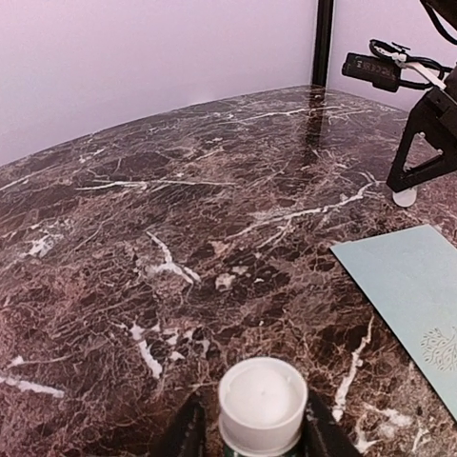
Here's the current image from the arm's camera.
Q1. quick depth q: does the white-topped tube need to go farther from the cam or closer to the cam to get to the small tree-like motif?
A1. farther

Q2. Are the parallel jaws to the left of the small tree-like motif?
A2. yes

Q3. Given the small tree-like motif, is the white-topped tube left or right of it in the image?
A3. left

